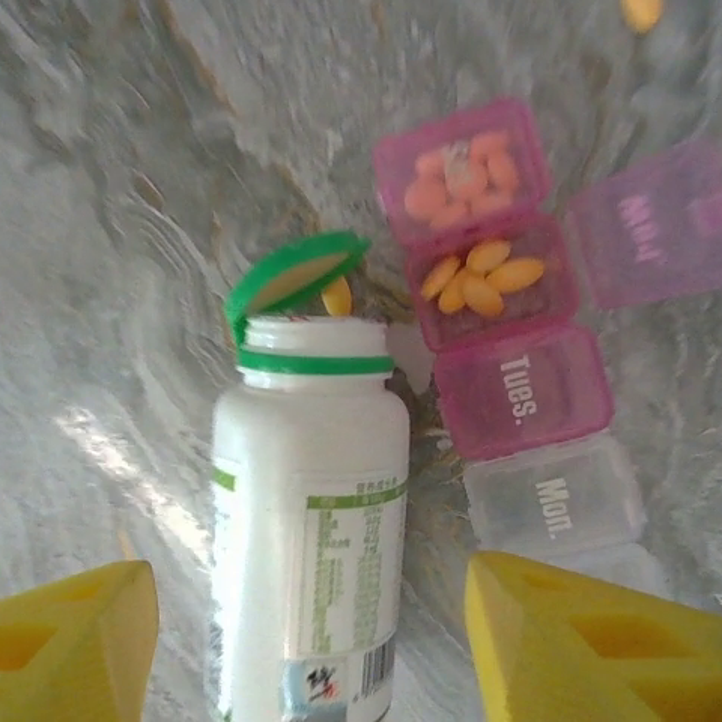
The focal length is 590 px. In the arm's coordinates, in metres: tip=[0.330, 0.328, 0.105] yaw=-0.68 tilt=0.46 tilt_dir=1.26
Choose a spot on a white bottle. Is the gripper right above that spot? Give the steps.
White bottle: at (310, 436)
Where the gripper would land: (338, 519)
Error right in the picture ≈ -0.006 m
Error up in the picture ≈ 0.018 m
Picture right, in the arm's axes = (cos(yaw), sin(yaw)) = (cos(-0.68), sin(-0.68)) = (0.778, -0.629)
Picture up, in the arm's axes = (-sin(yaw), cos(yaw)) = (0.629, 0.778)
Move = error right × picture right + error up × picture up = -0.006 × (0.778, -0.629) + 0.018 × (0.629, 0.778) = (0.007, 0.018) m
New position = tip + move = (0.330, 0.328) + (0.007, 0.018) = (0.337, 0.346) m
Length of the move = √(0.007² + 0.018²) = 0.019 m
Lined up (within 0.02 m)? 0.019 < 0.02, so yes
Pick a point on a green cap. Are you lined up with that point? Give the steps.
Green cap: at (304, 266)
Where the gripper would land: (338, 519)
Error right in the picture ≈ -0.010 m
Error up in the picture ≈ 0.058 m
Picture right, in the arm's axes = (cos(yaw), sin(yaw)) = (cos(-0.68), sin(-0.68)) = (0.778, -0.629)
Picture up, in the arm's axes = (-sin(yaw), cos(yaw)) = (0.629, 0.778)
Move = error right × picture right + error up × picture up = -0.010 × (0.778, -0.629) + 0.058 × (0.629, 0.778) = (0.029, 0.051) m
New position = tip + move = (0.330, 0.328) + (0.029, 0.051) = (0.359, 0.379) m
Length of the move = √(0.029² + 0.051²) = 0.059 m
Lined up (within 0.02 m)? 0.059 ≥ 0.02, so no
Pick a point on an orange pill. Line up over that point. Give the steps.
Orange pill: at (424, 202)
Where the gripper would land: (338, 519)
Error right in the picture ≈ 0.020 m
Error up in the picture ≈ 0.075 m
Picture right, in the arm's axes = (cos(yaw), sin(yaw)) = (cos(-0.68), sin(-0.68)) = (0.778, -0.629)
Picture up, in the arm's axes = (-sin(yaw), cos(yaw)) = (0.629, 0.778)
Move = error right × picture right + error up × picture up = 0.020 × (0.778, -0.629) + 0.075 × (0.629, 0.778) = (0.063, 0.046) m
New position = tip + move = (0.330, 0.328) + (0.063, 0.046) = (0.393, 0.374) m
Length of the move = √(0.063² + 0.046²) = 0.078 m
Lined up to begin with (within 0.02 m)? 0.078 ≥ 0.02, so no
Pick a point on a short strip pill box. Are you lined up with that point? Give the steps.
Short strip pill box: at (655, 232)
Where the gripper would land: (338, 519)
Error right in the picture ≈ 0.065 m
Error up in the picture ≈ 0.060 m
Picture right, in the arm's axes = (cos(yaw), sin(yaw)) = (cos(-0.68), sin(-0.68)) = (0.778, -0.629)
Picture up, in the arm's axes = (-sin(yaw), cos(yaw)) = (0.629, 0.778)
Move = error right × picture right + error up × picture up = 0.065 × (0.778, -0.629) + 0.060 × (0.629, 0.778) = (0.088, 0.006) m
New position = tip + move = (0.330, 0.328) + (0.088, 0.006) = (0.418, 0.334) m
Length of the move = √(0.088² + 0.006²) = 0.088 m
Lined up (within 0.02 m)? 0.088 ≥ 0.02, so no
